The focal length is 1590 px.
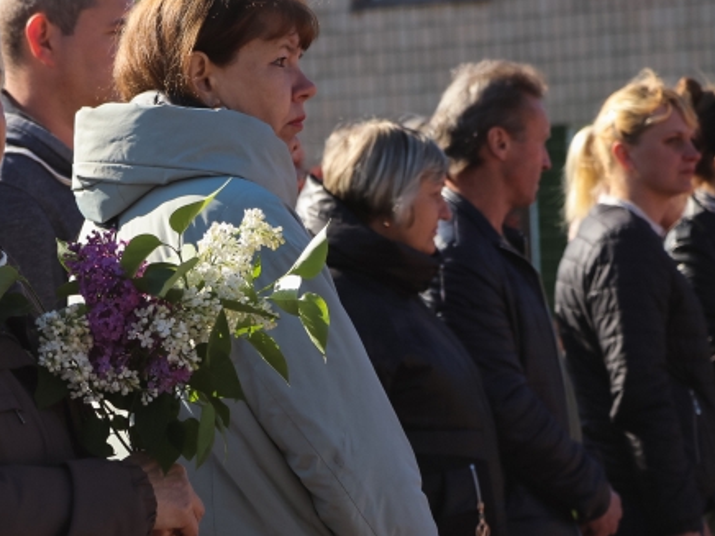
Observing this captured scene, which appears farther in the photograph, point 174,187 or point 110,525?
point 174,187

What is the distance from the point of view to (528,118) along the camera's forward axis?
196 inches

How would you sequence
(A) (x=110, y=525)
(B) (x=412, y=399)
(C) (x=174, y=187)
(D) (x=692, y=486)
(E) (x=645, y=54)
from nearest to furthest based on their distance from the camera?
(A) (x=110, y=525), (C) (x=174, y=187), (B) (x=412, y=399), (D) (x=692, y=486), (E) (x=645, y=54)

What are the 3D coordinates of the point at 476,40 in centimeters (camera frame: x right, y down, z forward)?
(122, -234, 1635)

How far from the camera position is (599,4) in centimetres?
1590

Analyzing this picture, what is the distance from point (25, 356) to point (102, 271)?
19 centimetres

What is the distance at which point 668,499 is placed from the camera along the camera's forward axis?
16.2 ft

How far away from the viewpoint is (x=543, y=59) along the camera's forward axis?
52.7 ft

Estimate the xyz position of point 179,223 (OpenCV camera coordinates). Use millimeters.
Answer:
(-268, -67, 2379)

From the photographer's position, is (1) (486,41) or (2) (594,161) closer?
(2) (594,161)

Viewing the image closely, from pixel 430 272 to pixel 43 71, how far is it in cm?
118

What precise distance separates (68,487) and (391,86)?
1441cm

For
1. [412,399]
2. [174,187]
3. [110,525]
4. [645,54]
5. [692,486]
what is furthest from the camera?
[645,54]

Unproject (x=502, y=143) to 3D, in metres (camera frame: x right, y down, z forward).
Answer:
(0.45, -0.39, 4.92)

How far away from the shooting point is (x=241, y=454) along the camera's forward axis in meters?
3.06

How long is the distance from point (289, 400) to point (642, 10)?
13.5 m

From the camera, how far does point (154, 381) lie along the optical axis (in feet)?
7.92

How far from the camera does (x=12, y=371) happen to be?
247 cm

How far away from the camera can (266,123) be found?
3.29m

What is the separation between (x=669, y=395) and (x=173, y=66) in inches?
89.2

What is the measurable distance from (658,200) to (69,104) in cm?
215

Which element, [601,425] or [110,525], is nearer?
[110,525]

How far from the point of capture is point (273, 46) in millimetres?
3384
